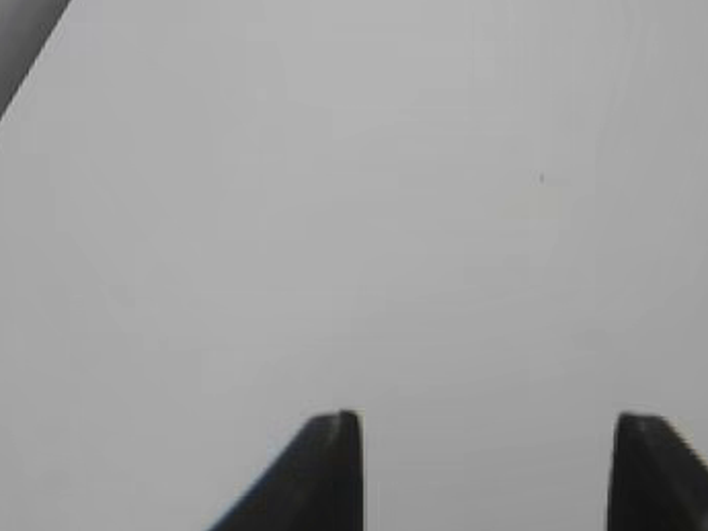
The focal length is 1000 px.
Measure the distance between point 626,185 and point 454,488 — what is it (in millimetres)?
172

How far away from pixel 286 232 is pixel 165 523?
139 mm

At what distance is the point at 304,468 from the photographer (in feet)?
0.34

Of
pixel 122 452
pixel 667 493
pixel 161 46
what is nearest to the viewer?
pixel 667 493

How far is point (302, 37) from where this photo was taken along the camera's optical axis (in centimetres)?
54.5

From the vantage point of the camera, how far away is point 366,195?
46.6cm

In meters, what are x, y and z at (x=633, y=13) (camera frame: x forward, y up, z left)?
(0.539, 0.140, -0.154)

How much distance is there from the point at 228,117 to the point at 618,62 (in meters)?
0.20

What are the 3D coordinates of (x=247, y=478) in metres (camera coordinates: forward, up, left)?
(0.380, -0.078, 0.038)

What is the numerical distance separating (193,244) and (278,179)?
5.2 cm

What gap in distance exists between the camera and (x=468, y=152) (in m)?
0.48

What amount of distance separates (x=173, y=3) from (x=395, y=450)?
0.31m

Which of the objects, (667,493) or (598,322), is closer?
(667,493)

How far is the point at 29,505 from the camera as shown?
1.254ft

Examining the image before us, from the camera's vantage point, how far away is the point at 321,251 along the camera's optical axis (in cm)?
44.6

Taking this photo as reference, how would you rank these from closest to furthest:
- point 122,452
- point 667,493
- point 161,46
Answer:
point 667,493 → point 122,452 → point 161,46

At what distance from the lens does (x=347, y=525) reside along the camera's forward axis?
11.0 cm

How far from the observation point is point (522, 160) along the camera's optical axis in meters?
0.47

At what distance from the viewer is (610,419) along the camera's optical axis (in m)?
0.38

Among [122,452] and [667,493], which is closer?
[667,493]

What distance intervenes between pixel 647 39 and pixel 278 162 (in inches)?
8.25

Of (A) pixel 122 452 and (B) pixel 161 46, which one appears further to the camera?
(B) pixel 161 46

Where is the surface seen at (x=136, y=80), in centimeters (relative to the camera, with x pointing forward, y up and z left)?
(53.1, 9.5, 11.1)
